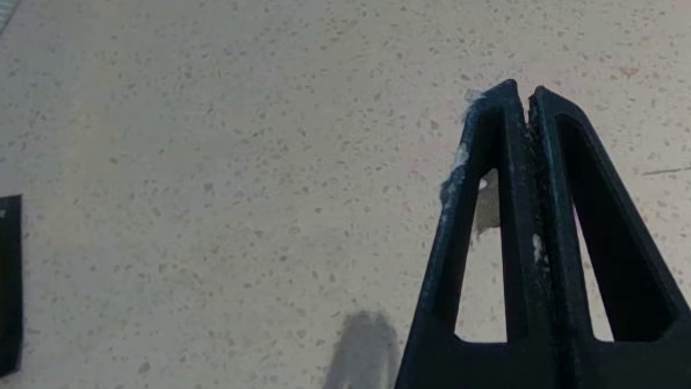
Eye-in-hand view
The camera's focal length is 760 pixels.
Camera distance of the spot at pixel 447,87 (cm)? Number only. 38.3
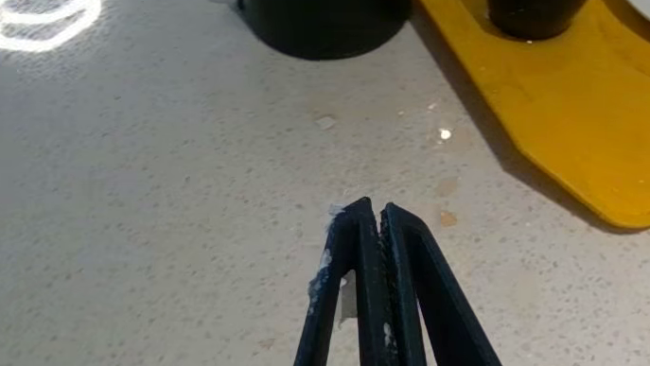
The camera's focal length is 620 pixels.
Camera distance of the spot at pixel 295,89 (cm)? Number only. 45.9
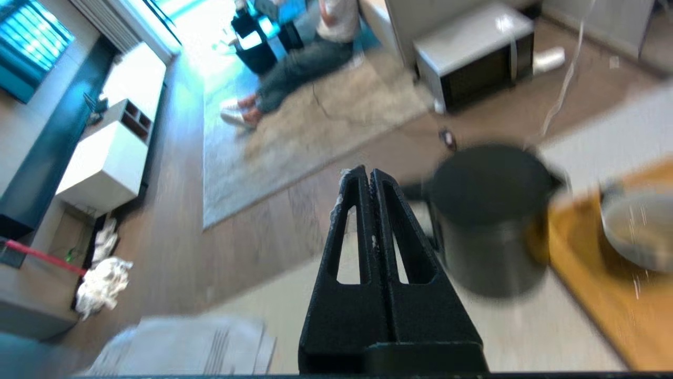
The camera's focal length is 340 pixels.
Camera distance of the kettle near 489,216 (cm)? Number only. 31.9
